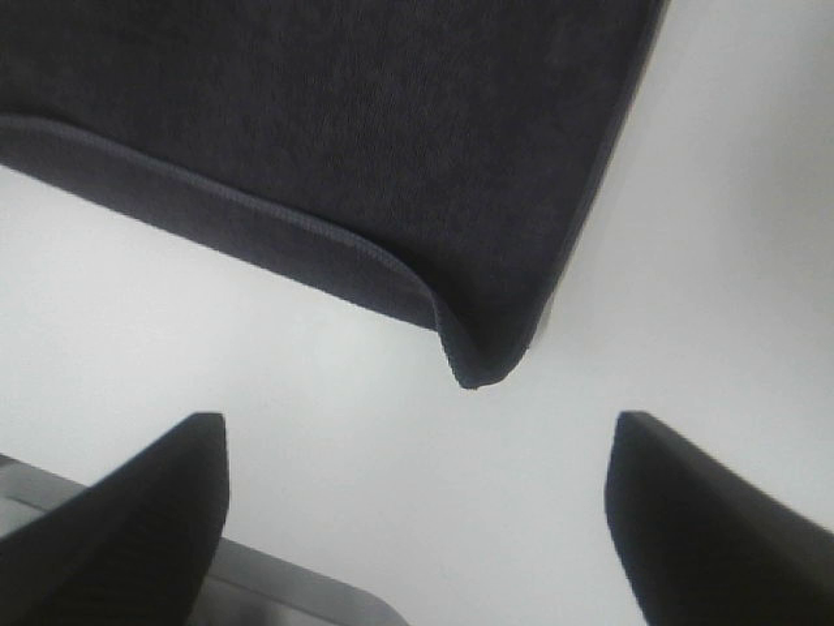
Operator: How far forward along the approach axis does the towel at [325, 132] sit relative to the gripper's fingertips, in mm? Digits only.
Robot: 229
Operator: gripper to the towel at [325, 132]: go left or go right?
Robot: left
